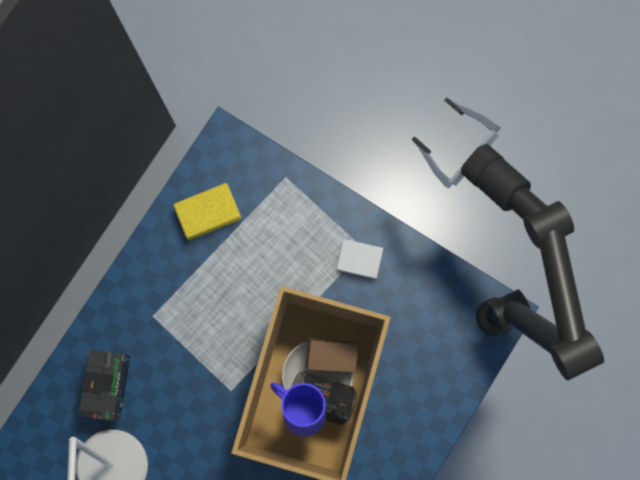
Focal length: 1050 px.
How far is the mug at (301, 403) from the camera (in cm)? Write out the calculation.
True size ≈ 9.2 cm
Opposite edges: (294, 385), (314, 433)
Size in the image = √((314 - 294)² + (433 - 385)²) = 52 px
Distance = focal length × true size / size in the image = 1050 × 9.2 / 52 = 185.8 cm
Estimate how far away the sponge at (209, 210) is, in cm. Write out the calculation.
True size ≈ 11.1 cm
Opposite edges: (181, 222), (234, 201)
Size in the image = √((234 - 181)² + (222 - 201)²) = 57 px
Distance = focal length × true size / size in the image = 1050 × 11.1 / 57 = 204.5 cm
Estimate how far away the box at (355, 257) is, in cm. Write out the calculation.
True size ≈ 7.8 cm
Opposite edges: (340, 254), (379, 263)
Size in the image = √((379 - 340)² + (263 - 254)²) = 40 px
Distance = focal length × true size / size in the image = 1050 × 7.8 / 40 = 204.8 cm
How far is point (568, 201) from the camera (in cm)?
270.9
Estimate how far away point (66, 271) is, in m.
2.593
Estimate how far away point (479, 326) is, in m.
2.038
